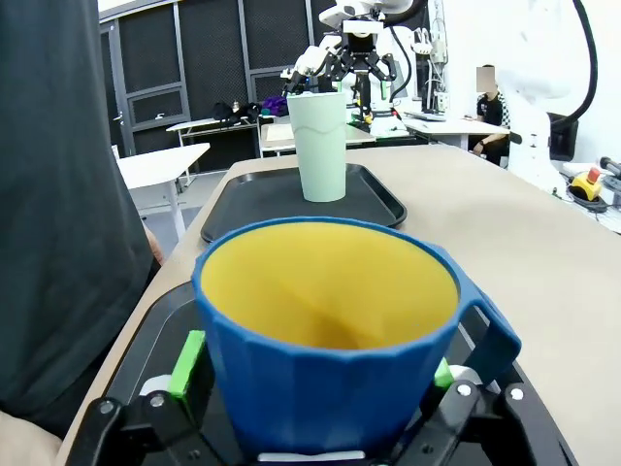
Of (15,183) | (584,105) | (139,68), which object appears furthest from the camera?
(139,68)

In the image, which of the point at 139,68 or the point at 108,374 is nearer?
the point at 108,374

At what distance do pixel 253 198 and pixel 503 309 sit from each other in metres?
0.409

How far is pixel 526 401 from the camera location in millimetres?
79

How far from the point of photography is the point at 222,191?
1.980ft

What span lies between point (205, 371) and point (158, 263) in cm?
39.3

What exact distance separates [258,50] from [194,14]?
106.0 cm

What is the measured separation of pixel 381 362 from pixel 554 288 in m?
0.287

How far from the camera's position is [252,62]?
13.918 ft

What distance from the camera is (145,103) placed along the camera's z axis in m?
4.226

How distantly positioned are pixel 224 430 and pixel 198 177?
4.609 m

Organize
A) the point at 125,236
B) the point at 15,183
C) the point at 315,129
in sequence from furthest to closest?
1. the point at 315,129
2. the point at 125,236
3. the point at 15,183

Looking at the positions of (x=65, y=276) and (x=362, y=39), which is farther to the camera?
(x=362, y=39)

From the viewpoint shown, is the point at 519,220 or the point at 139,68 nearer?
the point at 519,220

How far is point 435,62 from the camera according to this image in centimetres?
427.3

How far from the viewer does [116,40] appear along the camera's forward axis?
3.805 metres

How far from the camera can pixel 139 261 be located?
14.70 inches

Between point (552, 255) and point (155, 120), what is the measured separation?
16.189 ft

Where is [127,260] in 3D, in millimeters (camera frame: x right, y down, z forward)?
(-196, 23, 342)

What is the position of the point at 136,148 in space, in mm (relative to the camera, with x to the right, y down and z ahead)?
(-2435, -1274, 4404)

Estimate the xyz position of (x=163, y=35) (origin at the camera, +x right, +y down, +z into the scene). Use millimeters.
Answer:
(-1986, -2758, 3916)

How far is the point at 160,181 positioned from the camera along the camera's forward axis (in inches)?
33.87

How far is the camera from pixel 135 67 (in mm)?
4017
